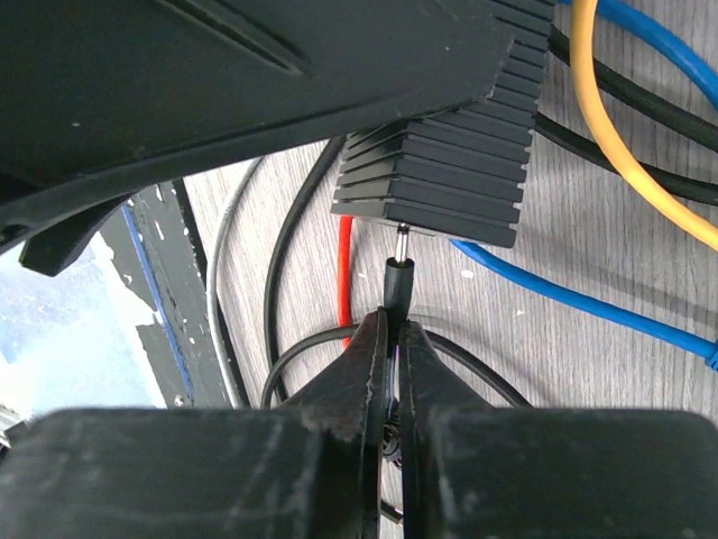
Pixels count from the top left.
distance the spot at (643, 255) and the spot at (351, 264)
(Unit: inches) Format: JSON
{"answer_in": 5.6}
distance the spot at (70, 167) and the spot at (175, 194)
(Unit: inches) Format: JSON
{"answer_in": 10.7}
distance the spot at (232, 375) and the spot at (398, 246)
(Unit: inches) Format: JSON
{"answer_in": 10.9}
